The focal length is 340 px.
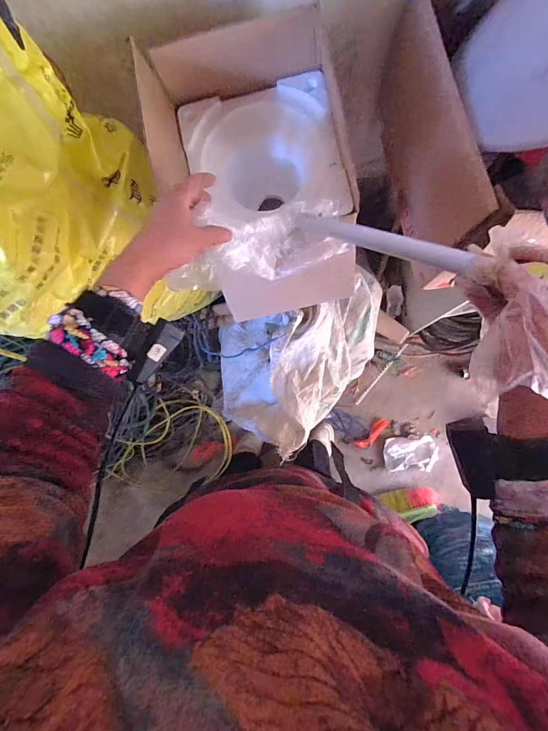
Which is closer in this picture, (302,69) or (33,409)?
(33,409)

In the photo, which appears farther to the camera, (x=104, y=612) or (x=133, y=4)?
(x=133, y=4)

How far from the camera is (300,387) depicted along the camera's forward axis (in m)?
0.690

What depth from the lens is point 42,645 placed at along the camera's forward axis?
0.463 feet

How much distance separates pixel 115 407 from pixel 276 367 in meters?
0.519

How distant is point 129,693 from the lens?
0.426 feet

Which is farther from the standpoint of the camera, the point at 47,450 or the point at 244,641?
the point at 47,450

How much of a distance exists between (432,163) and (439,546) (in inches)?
42.70

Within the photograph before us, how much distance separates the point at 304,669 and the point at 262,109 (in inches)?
25.06

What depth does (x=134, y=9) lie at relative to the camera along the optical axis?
1.494ft

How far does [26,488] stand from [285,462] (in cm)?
48.4

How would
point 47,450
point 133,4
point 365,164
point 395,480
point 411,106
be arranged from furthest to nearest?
point 395,480 → point 365,164 → point 411,106 → point 133,4 → point 47,450

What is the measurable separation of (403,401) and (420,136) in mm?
879

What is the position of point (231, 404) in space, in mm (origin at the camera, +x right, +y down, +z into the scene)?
(-114, 104, 901)

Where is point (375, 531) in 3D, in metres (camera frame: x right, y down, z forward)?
(0.083, 0.136, 0.276)

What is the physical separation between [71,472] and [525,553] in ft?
1.258

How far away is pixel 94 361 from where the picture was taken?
28.8 centimetres

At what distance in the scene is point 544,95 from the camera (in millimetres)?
400

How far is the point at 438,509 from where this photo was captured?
111.3 cm

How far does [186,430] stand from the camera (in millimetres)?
1179

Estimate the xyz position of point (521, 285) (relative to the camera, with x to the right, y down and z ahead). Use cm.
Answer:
(20.2, -6.5, 27.6)

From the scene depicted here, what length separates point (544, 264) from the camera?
11.16 inches

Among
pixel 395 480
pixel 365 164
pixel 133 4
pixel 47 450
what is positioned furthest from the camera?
pixel 395 480
